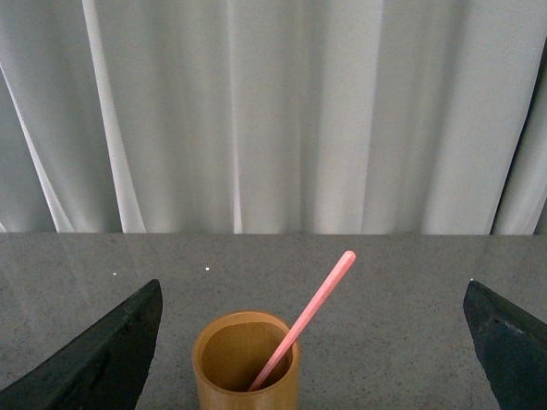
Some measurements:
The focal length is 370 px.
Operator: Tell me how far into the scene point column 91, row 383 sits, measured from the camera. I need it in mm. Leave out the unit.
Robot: 68
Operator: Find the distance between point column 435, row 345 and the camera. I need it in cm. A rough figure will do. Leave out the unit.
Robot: 44
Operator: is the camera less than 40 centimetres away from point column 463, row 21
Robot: no
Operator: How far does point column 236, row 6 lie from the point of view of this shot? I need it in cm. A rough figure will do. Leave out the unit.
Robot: 46
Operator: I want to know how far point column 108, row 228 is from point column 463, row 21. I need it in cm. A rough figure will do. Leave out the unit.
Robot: 67
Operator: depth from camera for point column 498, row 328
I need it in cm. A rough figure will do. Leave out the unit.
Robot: 8
